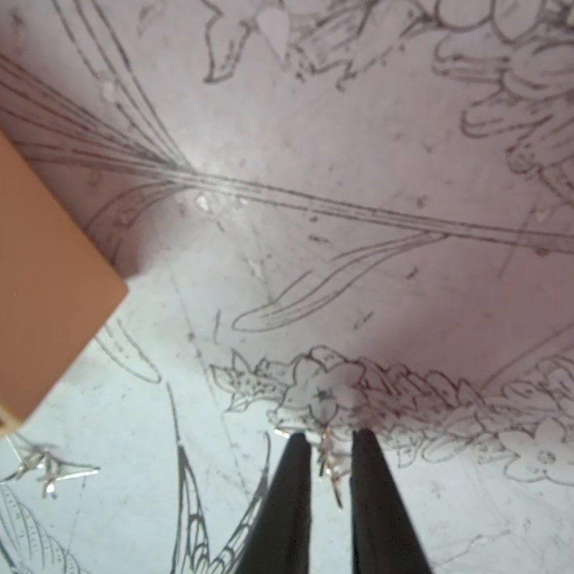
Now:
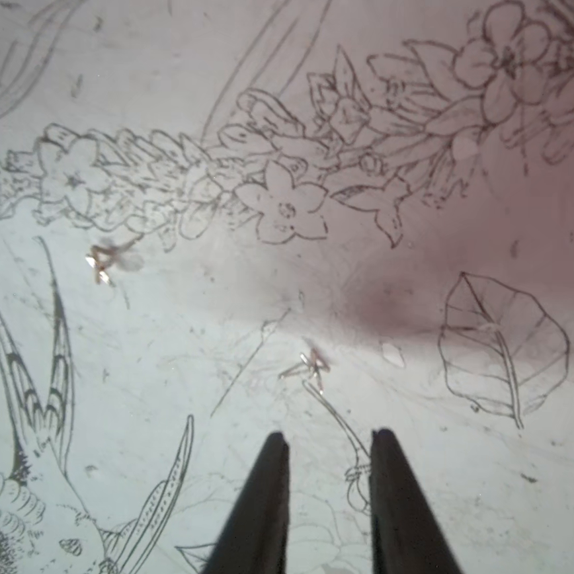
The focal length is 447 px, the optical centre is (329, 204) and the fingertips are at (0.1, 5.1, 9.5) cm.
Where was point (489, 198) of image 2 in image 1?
out of view
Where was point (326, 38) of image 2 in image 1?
out of view
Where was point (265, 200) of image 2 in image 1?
[527, 445]
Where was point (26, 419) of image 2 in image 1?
[188, 564]
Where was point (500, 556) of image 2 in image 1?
out of view
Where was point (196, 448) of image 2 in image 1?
out of view
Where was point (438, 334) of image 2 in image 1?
out of view
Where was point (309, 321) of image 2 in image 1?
[524, 543]
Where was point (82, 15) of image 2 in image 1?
[398, 262]
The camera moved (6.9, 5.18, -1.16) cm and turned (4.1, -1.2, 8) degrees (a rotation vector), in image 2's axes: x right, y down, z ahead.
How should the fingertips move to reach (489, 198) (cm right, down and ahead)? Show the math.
Match in image 1: out of view, so can't triangulate
Depth by eye ≈ 10.4 cm
Right of the camera = (x − centre x) × depth ÷ focal length = (489 − 329) × 10.4 ÷ 447 = 3.7 cm
Down from the camera = (y − centre y) × depth ÷ focal length = (198 − 204) × 10.4 ÷ 447 = -0.1 cm
From the fingertips = (right, down, depth) − fingertips = (3.7, -0.1, 10.4) − (0.1, 5.1, 9.5) = (3.6, -5.2, 0.9) cm
If I closed now, would that point be between the fingertips? no
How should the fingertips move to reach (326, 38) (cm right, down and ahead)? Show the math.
Match in image 1: out of view, so can't triangulate
Depth by eye ≈ 9.4 cm
Right of the camera ≈ -0.1 cm
Down from the camera ≈ -3.3 cm
From the fingertips = (right, down, depth) − fingertips = (-0.1, -3.3, 9.4) − (0.1, 5.1, 9.5) = (-0.2, -8.4, -0.1) cm
If I closed now, would that point be between the fingertips? no
